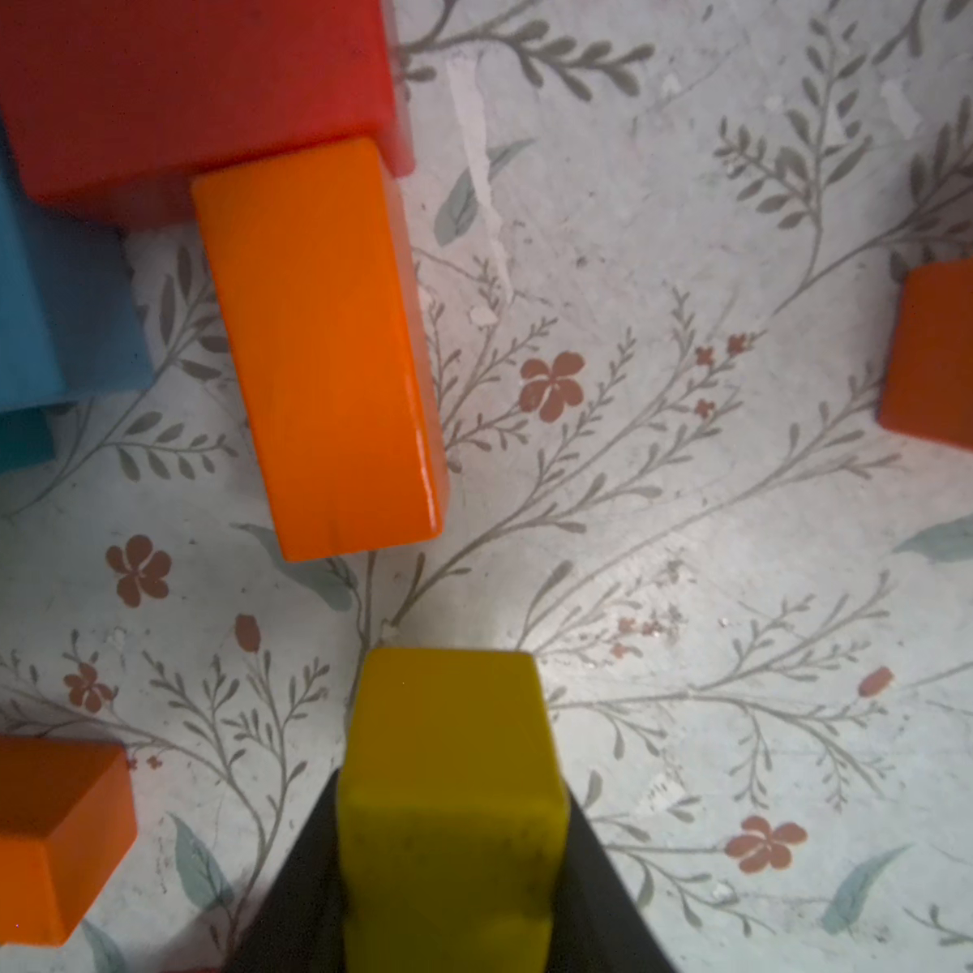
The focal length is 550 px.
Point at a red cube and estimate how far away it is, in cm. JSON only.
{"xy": [147, 92], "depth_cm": 7.8}
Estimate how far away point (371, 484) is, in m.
0.091
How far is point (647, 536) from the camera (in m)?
0.119
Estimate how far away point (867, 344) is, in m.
0.107
